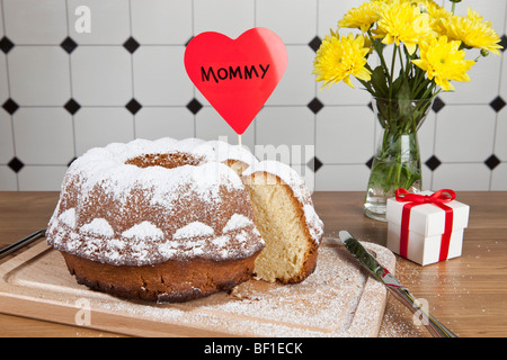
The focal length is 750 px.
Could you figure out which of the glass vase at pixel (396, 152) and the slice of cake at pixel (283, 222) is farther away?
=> The glass vase is more distant.
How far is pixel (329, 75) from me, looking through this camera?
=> The depth is 77.7 cm.
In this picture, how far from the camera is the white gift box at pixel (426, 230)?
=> That's 72.7 cm.
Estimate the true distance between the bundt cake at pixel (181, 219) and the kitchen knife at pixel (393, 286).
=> It's about 19.2 cm.
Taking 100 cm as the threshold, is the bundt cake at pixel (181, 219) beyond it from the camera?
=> No.
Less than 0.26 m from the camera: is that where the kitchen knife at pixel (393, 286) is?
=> No.
